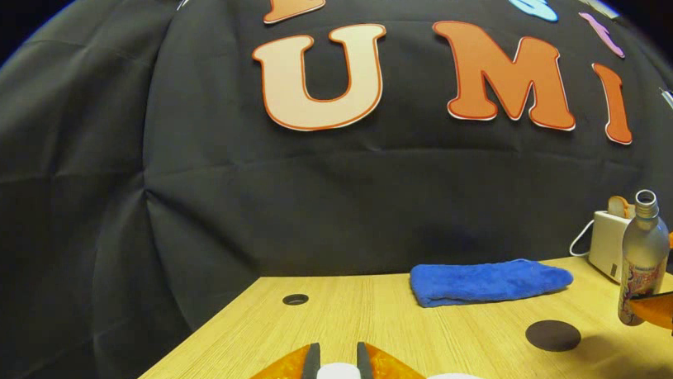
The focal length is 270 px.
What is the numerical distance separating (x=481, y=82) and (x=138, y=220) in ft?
2.835

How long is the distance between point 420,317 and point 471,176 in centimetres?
35.2

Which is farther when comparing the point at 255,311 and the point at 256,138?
the point at 256,138

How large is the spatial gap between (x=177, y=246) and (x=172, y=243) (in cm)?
1.7

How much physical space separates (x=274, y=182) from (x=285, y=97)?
231 millimetres

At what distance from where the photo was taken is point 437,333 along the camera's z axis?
32.1cm

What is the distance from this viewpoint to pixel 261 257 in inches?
24.44

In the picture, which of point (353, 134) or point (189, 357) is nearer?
point (189, 357)

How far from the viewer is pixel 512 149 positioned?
48.5cm

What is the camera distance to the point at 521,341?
24.4cm

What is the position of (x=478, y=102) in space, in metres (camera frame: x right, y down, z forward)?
(0.304, -0.230, 0.484)

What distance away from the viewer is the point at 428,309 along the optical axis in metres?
0.411

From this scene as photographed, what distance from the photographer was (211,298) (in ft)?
1.979

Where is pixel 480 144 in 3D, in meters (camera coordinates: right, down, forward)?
(0.309, -0.126, 0.504)

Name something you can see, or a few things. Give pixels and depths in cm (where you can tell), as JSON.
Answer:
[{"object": "coaster", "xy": [552, 335]}, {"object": "tabletop", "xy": [267, 330], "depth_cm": 36.8}, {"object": "blue towel", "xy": [488, 281], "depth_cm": 43.6}]

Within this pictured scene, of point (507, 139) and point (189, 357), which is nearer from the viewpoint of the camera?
point (189, 357)

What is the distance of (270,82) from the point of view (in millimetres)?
573

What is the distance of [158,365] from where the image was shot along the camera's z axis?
0.217 meters
